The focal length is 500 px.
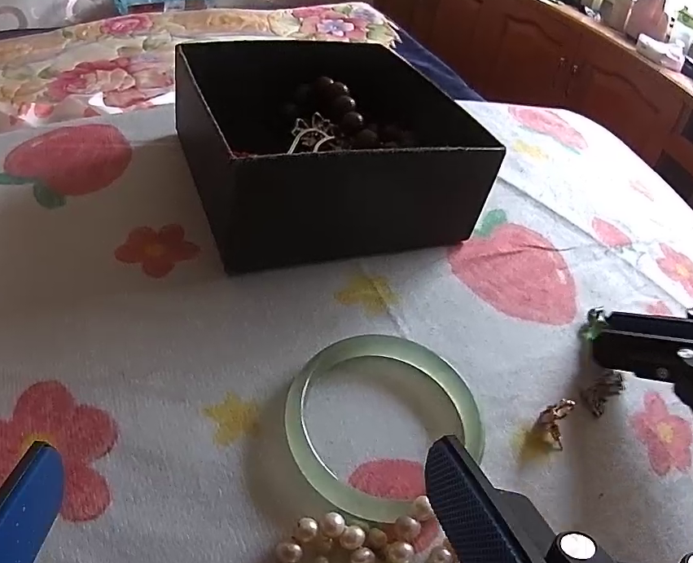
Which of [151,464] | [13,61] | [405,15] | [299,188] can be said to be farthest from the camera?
[405,15]

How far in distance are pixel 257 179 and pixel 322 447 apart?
0.312 feet

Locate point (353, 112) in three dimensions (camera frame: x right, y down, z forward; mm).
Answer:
(6, -90, 258)

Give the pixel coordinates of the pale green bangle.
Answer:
(383, 426)

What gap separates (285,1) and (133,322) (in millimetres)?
2135

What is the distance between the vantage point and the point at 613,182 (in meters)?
0.363

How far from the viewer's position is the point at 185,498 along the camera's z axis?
0.447 ft

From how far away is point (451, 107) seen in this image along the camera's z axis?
0.801ft

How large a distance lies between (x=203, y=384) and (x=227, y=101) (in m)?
0.171

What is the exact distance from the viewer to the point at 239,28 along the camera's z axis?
1.174 m

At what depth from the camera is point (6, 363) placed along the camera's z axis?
0.151m

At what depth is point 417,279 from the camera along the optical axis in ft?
0.745

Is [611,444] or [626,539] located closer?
[626,539]

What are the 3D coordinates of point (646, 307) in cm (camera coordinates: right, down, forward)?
(18.0, 1.2, 25.8)

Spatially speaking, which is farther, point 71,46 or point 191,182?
point 71,46

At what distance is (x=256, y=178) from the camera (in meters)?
0.172

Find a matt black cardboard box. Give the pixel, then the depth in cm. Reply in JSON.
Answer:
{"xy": [332, 199], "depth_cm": 19.5}

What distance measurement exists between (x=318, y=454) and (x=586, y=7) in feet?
6.355

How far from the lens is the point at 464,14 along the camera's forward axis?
5.491 ft
